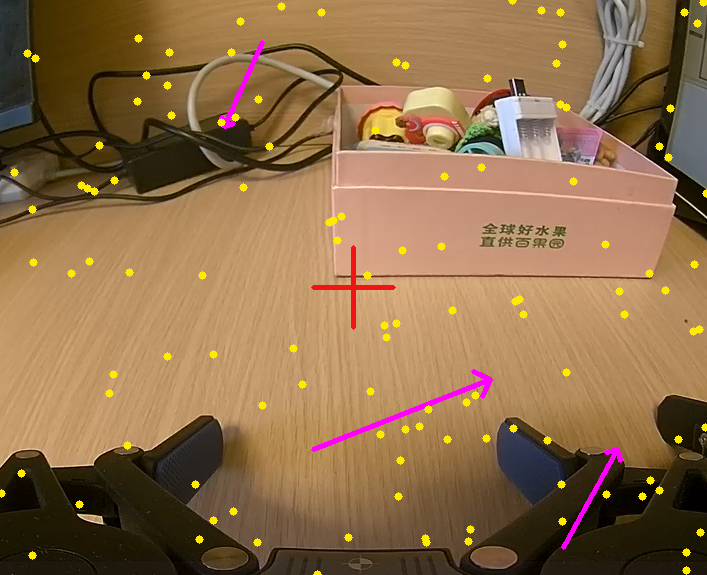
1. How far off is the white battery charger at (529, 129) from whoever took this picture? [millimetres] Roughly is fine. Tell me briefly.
Roughly 251 mm.
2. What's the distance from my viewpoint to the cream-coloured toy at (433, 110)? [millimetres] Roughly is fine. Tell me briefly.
Roughly 272 mm from the viewpoint.
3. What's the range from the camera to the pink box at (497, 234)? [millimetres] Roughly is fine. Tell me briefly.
It's roughly 219 mm from the lens.
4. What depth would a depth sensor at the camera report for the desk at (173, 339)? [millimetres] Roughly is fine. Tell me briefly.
I'd estimate 203 mm.
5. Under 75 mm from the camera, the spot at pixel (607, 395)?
no
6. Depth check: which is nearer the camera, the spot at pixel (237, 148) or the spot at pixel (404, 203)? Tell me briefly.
The spot at pixel (404, 203) is closest.
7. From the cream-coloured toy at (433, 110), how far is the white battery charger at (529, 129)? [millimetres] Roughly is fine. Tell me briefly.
roughly 62 mm
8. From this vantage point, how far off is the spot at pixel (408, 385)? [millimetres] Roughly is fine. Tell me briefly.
It's roughly 180 mm from the lens.
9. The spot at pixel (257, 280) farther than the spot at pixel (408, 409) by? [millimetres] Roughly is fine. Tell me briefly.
by 73 mm
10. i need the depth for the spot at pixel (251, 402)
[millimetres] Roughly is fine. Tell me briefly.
172 mm or so.
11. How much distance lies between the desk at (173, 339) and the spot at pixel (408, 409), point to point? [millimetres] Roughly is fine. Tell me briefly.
It's about 114 mm.
